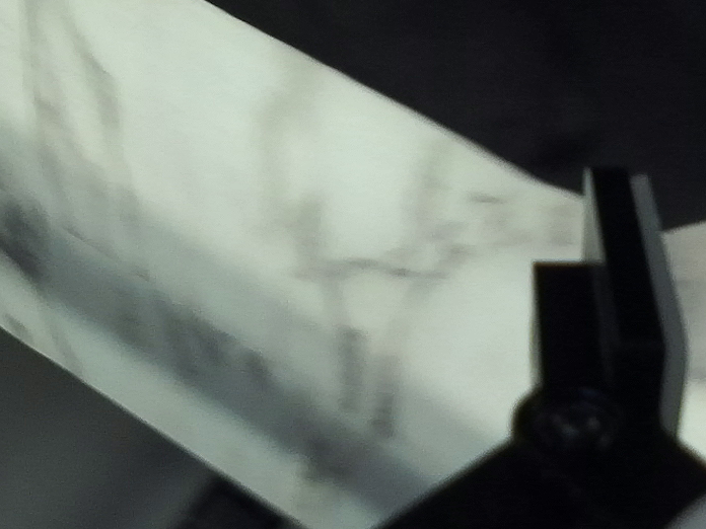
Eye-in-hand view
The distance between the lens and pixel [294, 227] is 0.471 m.
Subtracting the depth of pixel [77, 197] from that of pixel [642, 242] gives -0.435 m.
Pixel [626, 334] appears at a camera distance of 0.107 m.
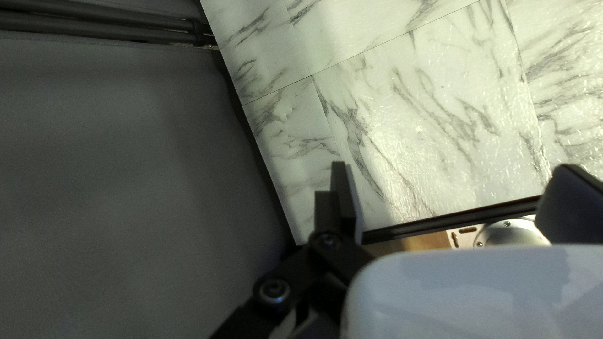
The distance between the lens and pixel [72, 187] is 0.387 m.
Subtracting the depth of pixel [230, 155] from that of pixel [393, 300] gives -0.570 m.
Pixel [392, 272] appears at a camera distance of 0.073 m.
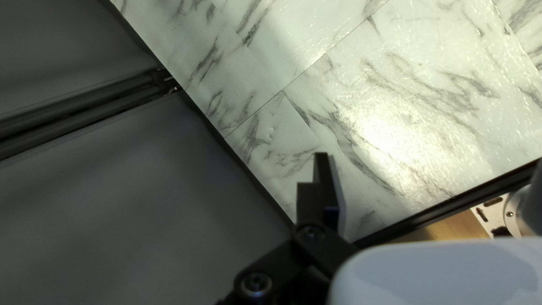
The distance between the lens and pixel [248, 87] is 0.614 m.
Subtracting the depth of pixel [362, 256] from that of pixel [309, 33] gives 0.463 m.
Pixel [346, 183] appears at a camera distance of 0.614 m.
